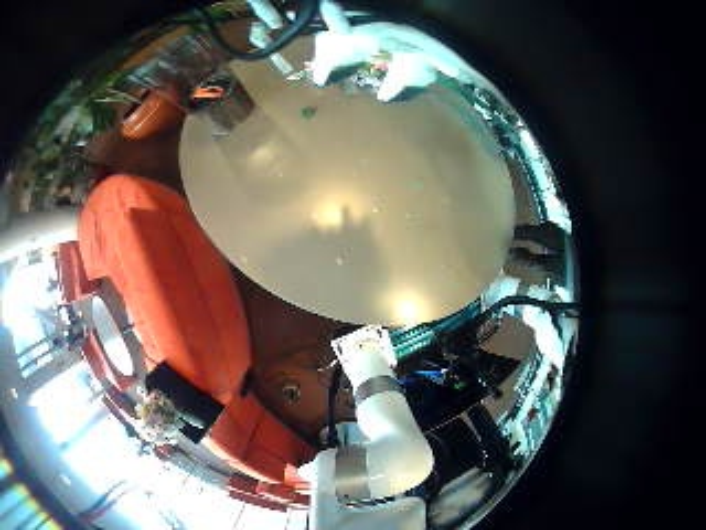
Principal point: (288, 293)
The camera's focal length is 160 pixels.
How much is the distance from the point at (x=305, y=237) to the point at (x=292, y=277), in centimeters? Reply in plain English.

The point at (x=305, y=237) and the point at (x=292, y=277) are 7.5 cm apart.

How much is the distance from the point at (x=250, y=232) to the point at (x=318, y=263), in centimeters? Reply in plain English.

The point at (x=250, y=232) and the point at (x=318, y=263) are 13.9 cm apart.

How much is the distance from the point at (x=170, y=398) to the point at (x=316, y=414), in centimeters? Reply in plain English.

The point at (x=170, y=398) and the point at (x=316, y=414) are 131.1 cm apart.

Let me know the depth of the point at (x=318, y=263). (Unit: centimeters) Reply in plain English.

The camera depth at the point at (x=318, y=263) is 28.5 cm.

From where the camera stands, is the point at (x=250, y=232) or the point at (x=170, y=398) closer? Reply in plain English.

Between the point at (x=170, y=398) and the point at (x=250, y=232), the nearer to the camera turns out to be the point at (x=250, y=232).

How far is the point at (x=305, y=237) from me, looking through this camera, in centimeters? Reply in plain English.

The camera sees the point at (x=305, y=237) at a depth of 27.7 cm.

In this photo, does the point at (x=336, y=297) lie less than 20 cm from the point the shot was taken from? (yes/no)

No.

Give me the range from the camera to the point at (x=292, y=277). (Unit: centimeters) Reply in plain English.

In camera coordinates, the point at (x=292, y=277) has a depth of 30.2 cm.

